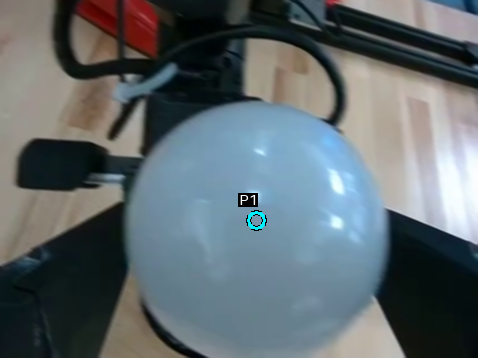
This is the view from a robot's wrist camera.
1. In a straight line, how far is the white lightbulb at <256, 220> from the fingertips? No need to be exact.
0.03m
